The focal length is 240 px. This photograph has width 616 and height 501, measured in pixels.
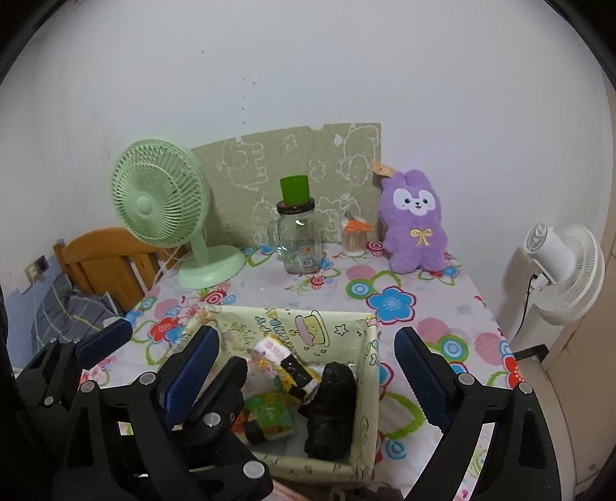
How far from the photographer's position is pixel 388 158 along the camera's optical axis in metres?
0.46

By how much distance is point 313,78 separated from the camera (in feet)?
1.27

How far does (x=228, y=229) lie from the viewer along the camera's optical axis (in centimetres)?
59.6

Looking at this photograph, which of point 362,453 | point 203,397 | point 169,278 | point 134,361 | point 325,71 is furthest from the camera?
point 169,278

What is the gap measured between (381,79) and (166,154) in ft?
1.45

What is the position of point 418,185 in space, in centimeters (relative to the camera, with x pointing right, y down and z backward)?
(23.2, -16.4, -43.4)

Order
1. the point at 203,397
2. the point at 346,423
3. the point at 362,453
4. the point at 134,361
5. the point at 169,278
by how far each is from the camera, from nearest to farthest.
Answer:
the point at 203,397, the point at 362,453, the point at 346,423, the point at 134,361, the point at 169,278

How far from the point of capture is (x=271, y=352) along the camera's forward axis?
0.21m

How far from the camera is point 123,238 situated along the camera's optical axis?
61.3 cm

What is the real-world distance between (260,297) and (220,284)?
112mm

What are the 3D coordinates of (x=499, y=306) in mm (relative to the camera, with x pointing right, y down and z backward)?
(681, 147, -619)

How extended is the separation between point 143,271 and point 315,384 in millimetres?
744

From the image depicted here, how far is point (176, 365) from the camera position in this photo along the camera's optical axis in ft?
0.25

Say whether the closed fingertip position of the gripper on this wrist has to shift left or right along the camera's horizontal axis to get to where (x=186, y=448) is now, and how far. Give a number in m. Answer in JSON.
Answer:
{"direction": "left", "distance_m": 0.043}

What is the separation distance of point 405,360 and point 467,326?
27.9 centimetres

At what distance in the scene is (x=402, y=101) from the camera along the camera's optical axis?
390mm

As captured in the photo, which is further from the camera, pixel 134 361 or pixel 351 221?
pixel 351 221

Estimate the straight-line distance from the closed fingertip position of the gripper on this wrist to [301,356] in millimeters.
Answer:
141

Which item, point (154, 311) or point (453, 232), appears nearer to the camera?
point (154, 311)

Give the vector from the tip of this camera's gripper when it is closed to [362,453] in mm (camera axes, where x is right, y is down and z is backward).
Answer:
(34, 81, 19)

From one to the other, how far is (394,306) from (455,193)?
34.5cm

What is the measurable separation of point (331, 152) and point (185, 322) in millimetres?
450

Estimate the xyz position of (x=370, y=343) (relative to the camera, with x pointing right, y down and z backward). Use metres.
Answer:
(0.054, 0.067, -0.188)

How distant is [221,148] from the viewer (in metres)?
0.49

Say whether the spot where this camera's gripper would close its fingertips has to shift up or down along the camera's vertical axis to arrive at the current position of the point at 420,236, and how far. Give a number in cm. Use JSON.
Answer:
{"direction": "up", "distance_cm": 8.9}

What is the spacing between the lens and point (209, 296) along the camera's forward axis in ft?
1.44
